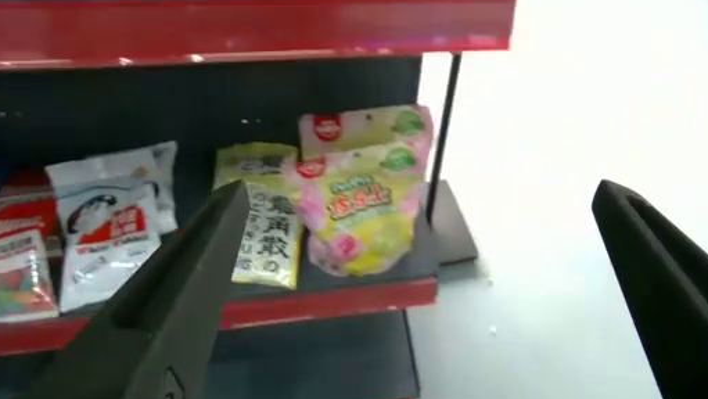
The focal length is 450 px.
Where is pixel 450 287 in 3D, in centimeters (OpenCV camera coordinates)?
(26.1, 23.5, 118.7)

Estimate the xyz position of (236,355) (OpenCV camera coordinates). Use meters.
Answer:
(-0.246, 0.333, 0.979)

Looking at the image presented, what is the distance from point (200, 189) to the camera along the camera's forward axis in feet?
2.493

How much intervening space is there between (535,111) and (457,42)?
1412mm

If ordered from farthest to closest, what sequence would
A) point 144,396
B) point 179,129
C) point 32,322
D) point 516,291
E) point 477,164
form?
point 477,164 → point 516,291 → point 179,129 → point 32,322 → point 144,396

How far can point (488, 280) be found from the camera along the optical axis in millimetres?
1204

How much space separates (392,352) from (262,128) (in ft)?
1.813

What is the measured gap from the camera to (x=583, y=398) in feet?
3.375

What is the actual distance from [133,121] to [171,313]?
2.474 feet

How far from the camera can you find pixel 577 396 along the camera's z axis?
1.030 metres

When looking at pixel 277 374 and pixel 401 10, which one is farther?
pixel 277 374

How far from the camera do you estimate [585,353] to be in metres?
1.090

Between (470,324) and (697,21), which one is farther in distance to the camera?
(697,21)

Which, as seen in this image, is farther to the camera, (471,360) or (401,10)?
(471,360)

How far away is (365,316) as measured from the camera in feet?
3.399

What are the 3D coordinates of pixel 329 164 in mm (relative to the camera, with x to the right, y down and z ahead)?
(-26, -40, 530)

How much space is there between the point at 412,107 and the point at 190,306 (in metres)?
0.525

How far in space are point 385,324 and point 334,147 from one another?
579 millimetres

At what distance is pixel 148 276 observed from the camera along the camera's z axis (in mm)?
91

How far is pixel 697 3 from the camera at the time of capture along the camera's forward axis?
2.036 meters

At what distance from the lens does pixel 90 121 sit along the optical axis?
2.450 ft

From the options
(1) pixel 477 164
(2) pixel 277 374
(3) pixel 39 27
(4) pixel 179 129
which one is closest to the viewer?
(3) pixel 39 27
